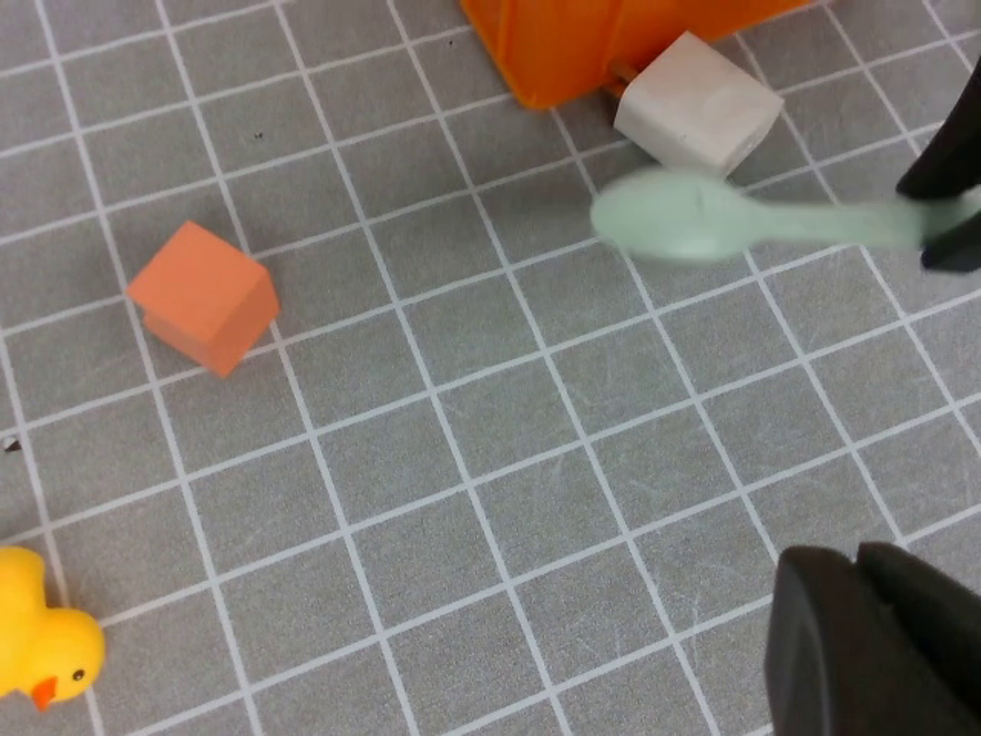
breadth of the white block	6.0 cm
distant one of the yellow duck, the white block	The white block
